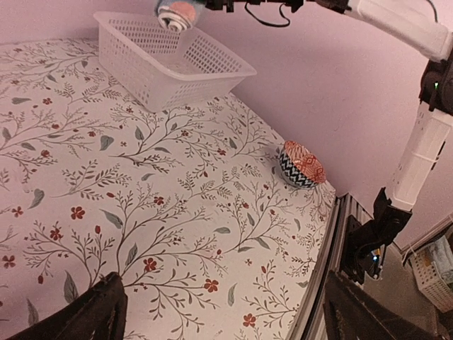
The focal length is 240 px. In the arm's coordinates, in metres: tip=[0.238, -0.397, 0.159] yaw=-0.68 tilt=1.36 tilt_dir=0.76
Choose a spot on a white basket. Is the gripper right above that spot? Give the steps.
White basket: at (161, 71)
Where the gripper would land: (139, 332)
Gap right in the picture ≈ -0.079 m, after correcting for the viewing angle (in raw pixels, the point is right of the landing spot)
Gap up in the picture ≈ 0.291 m
Picture right, in the arm's axes = (cos(yaw), sin(yaw)) = (cos(-0.68), sin(-0.68)) = (0.778, -0.629)
Picture up, in the arm's axes = (-sin(yaw), cos(yaw)) = (0.629, 0.778)
Move = gap right · picture right + gap up · picture up = -0.079 · (0.778, -0.629) + 0.291 · (0.629, 0.778) = (0.122, 0.276) m
Goal = tip + move = (0.238, -0.397) + (0.122, 0.276) = (0.360, -0.121) m
Length of the move = √(0.122² + 0.276²) = 0.302 m
Lined up (within 0.02 m)? 0.302 ≥ 0.02, so no
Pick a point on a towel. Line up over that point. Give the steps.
Towel: at (178, 15)
Where the gripper would land: (139, 332)
Gap right in the picture ≈ -0.098 m, after correcting for the viewing angle (in raw pixels, the point is right of the landing spot)
Gap up in the picture ≈ 0.342 m
Picture right, in the arm's axes = (cos(yaw), sin(yaw)) = (cos(-0.68), sin(-0.68)) = (0.778, -0.629)
Picture up, in the arm's axes = (-sin(yaw), cos(yaw)) = (0.629, 0.778)
Move = gap right · picture right + gap up · picture up = -0.098 · (0.778, -0.629) + 0.342 · (0.629, 0.778) = (0.139, 0.328) m
Goal = tip + move = (0.238, -0.397) + (0.139, 0.328) = (0.377, -0.069) m
Length of the move = √(0.139² + 0.328²) = 0.356 m
Lined up to begin with (within 0.02 m)? 0.356 ≥ 0.02, so no
